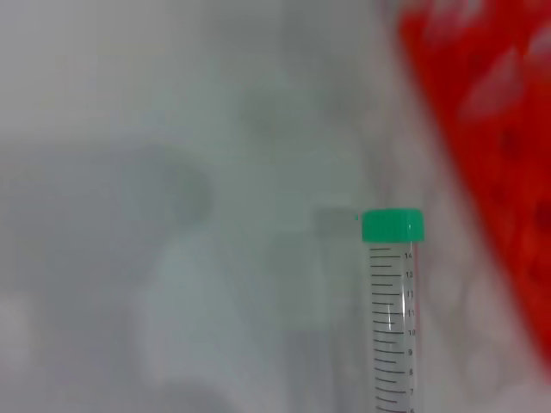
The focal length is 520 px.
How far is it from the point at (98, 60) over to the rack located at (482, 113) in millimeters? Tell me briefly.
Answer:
Approximately 142 mm.
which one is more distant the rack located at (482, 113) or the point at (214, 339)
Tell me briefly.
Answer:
I'd go with the rack located at (482, 113).
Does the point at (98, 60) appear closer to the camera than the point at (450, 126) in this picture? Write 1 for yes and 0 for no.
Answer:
1
